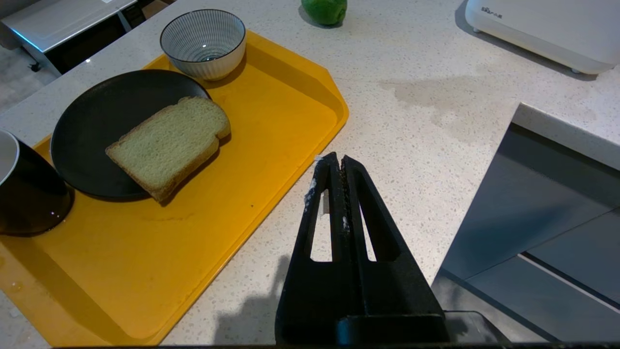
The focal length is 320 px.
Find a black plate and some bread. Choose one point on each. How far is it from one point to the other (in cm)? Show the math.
Black plate: pixel (97, 121), depth ~ 42.1 cm
Bread: pixel (169, 142), depth ~ 37.5 cm
Gap in the image plane ~ 12.1 cm
Depth gap = 42.1 - 37.5 = 4.6 cm
Straight-line distance = sqrt(gap in the image plane**2 + depth gap**2) = sqrt(12.1**2 + 4.6**2) = 12.9 cm
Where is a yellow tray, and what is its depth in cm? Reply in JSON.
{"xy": [290, 106], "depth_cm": 45.3}
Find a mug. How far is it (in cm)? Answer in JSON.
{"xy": [24, 194], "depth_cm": 30.8}
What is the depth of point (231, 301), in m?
0.322
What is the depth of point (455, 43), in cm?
52.8
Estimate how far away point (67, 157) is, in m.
0.389
